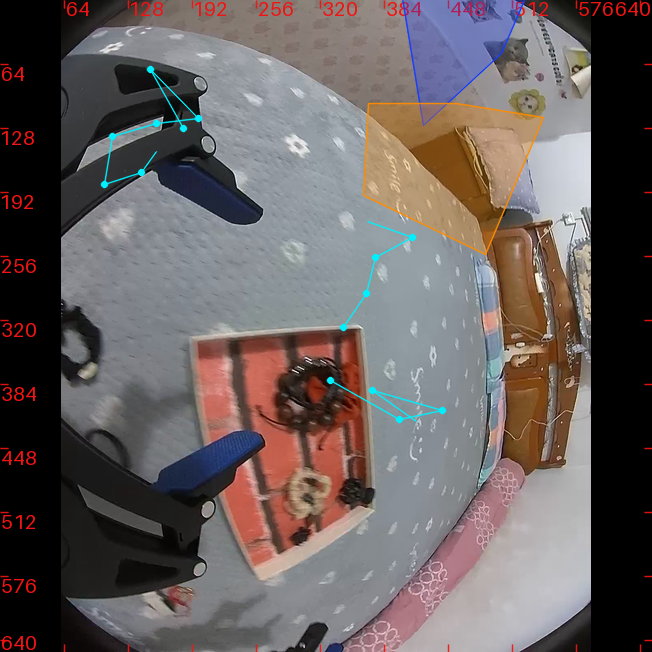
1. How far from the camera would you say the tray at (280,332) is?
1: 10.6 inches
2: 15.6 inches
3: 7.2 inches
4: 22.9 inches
1
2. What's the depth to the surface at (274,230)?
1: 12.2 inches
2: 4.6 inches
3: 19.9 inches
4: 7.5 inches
1
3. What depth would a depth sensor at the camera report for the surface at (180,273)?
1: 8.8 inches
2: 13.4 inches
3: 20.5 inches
1
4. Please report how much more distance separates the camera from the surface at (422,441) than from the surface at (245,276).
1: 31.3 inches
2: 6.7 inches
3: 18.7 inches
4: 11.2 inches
4
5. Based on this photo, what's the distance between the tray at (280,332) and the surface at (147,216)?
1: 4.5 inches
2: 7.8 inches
2
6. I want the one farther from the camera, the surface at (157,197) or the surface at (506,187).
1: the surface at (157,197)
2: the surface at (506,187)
2
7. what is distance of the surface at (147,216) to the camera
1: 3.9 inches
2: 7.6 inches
2
